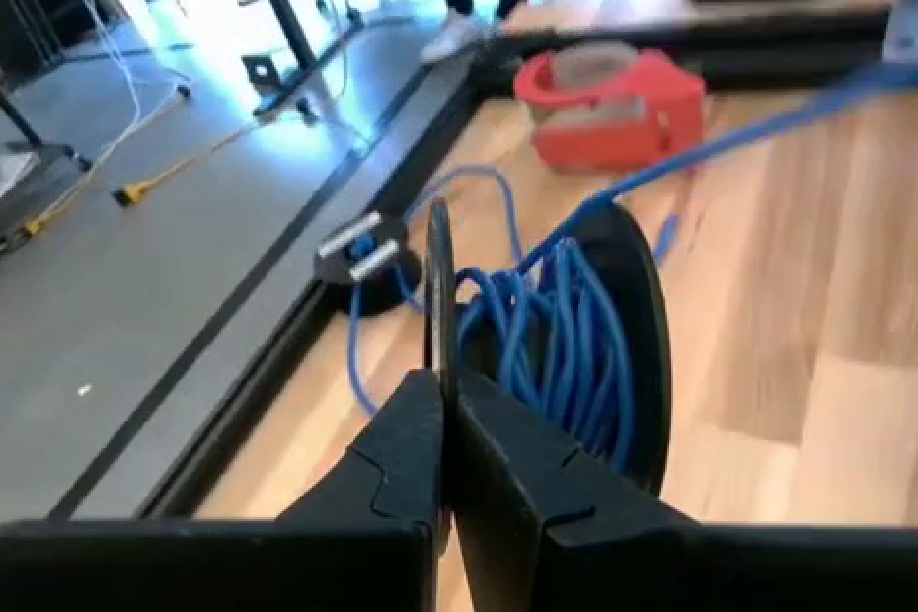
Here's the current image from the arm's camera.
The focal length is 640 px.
Tell me if the red tape dispenser would slide into a 30 centimetres opening without touching the sides. (Y/N)
Y
